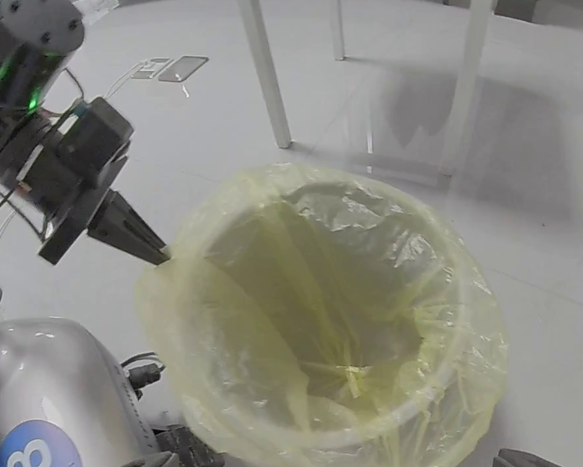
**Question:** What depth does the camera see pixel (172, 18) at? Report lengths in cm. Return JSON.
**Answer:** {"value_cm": 139.7}

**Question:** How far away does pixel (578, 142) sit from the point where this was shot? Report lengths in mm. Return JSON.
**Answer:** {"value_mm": 577}

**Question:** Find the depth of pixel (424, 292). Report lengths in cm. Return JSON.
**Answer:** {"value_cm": 25.8}

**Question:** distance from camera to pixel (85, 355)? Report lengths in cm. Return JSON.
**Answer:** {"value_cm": 27.7}

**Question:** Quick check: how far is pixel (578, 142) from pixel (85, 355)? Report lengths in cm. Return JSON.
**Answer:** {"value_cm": 90.8}

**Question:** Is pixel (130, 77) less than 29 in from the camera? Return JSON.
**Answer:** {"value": false}

